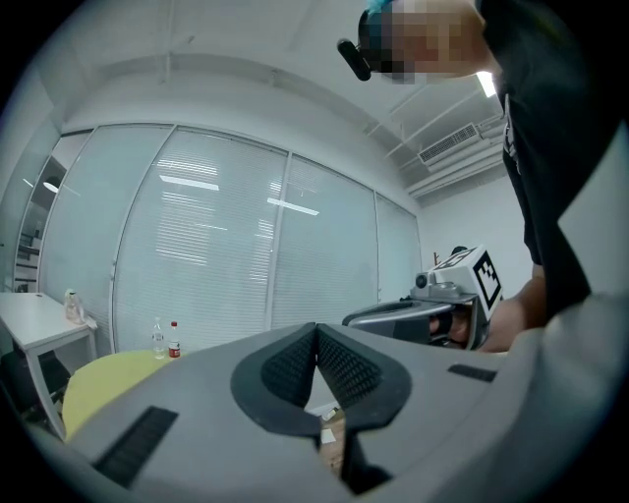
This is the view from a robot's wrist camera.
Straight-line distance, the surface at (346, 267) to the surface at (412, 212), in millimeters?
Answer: ~1656 mm
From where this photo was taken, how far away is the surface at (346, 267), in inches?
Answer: Looks like 50.6 in.
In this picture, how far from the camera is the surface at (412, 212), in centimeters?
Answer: Roughly 204.9 cm from the viewpoint.
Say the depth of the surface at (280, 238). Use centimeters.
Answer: The camera is 106.5 cm from the surface at (280, 238).
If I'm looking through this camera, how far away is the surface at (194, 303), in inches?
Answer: Depth: 29.6 in.
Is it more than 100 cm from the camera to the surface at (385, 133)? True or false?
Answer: True.
